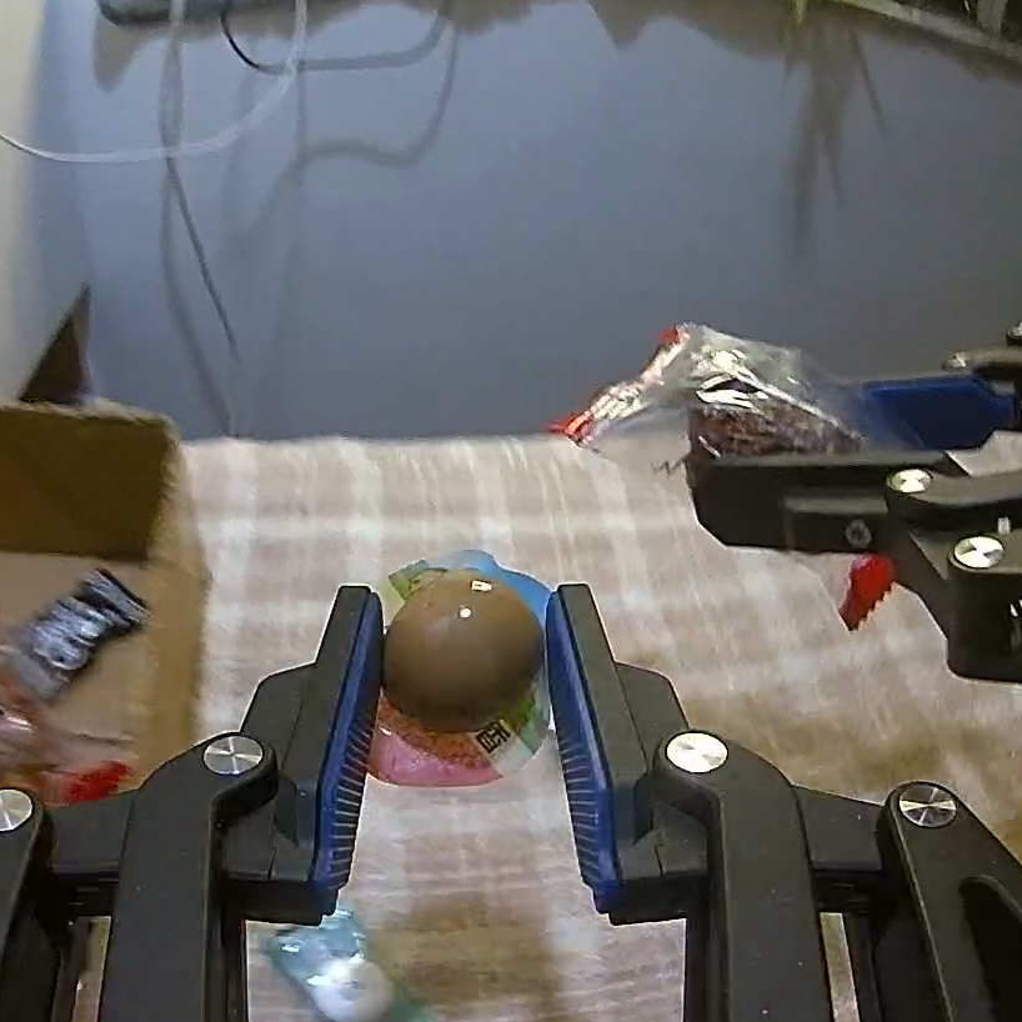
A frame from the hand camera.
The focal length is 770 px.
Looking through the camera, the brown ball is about 10.6 cm away.
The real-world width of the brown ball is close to 2.5 cm.
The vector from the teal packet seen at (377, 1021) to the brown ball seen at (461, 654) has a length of 12.3 cm.
